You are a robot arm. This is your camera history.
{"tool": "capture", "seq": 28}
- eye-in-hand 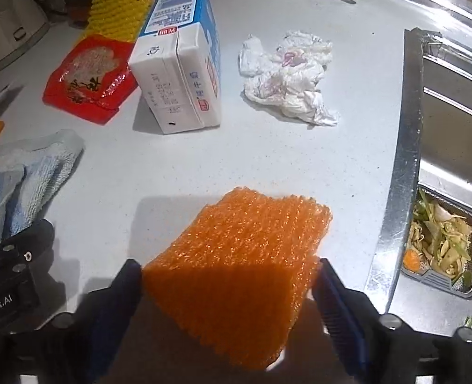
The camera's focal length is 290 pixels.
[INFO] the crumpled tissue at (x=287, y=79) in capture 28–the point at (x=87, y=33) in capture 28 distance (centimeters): 24.0
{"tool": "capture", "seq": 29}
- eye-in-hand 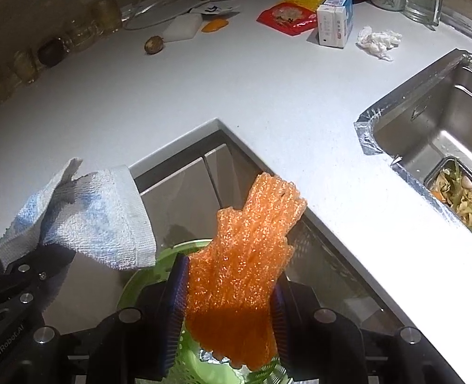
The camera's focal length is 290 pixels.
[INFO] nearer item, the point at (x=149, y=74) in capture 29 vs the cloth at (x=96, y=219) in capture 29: cloth at (x=96, y=219) in capture 29
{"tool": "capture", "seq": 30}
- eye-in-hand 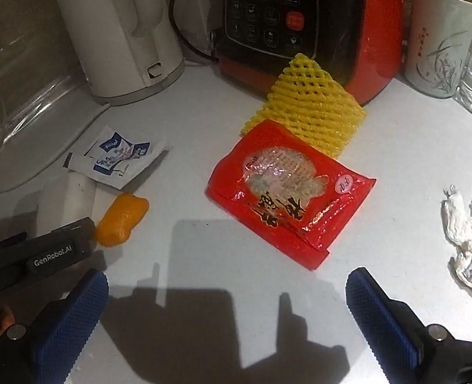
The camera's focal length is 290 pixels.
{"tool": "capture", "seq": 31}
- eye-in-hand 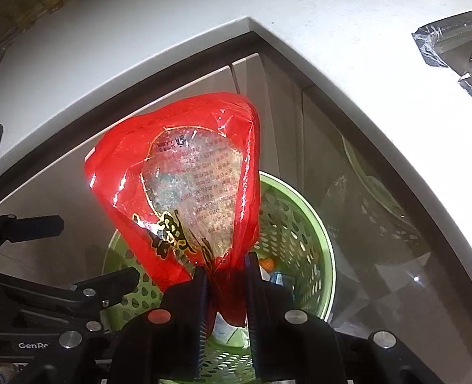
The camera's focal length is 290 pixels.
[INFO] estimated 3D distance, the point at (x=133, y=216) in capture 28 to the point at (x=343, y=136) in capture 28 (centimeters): 14.0
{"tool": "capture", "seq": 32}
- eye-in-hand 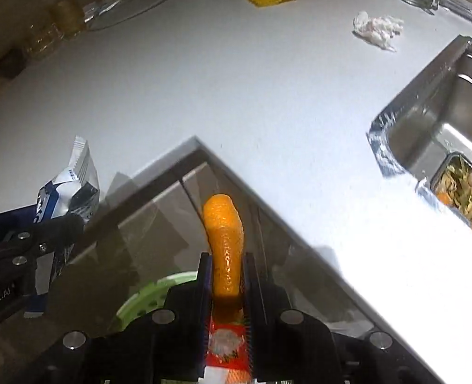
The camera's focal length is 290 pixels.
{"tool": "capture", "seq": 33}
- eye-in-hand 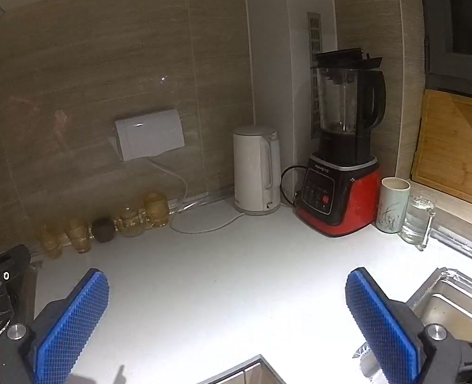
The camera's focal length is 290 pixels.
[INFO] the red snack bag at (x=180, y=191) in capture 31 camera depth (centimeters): 11.6
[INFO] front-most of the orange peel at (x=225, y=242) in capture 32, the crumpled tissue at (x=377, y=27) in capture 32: orange peel
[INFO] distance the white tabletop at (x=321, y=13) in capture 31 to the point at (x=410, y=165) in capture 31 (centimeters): 17.8
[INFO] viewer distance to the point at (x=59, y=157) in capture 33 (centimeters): 68.6
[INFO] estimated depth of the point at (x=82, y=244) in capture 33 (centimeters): 73.0
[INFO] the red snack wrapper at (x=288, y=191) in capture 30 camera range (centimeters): 21.5
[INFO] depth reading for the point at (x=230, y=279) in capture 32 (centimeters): 11.0
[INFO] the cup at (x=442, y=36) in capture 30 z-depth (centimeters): 22.6
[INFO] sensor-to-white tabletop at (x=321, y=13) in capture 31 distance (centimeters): 22.9
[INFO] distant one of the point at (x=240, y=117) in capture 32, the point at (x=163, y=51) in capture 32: point at (x=163, y=51) in capture 32
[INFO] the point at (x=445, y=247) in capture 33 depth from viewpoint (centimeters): 63.1
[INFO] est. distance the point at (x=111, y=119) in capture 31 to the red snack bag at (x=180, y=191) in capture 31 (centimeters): 21.7
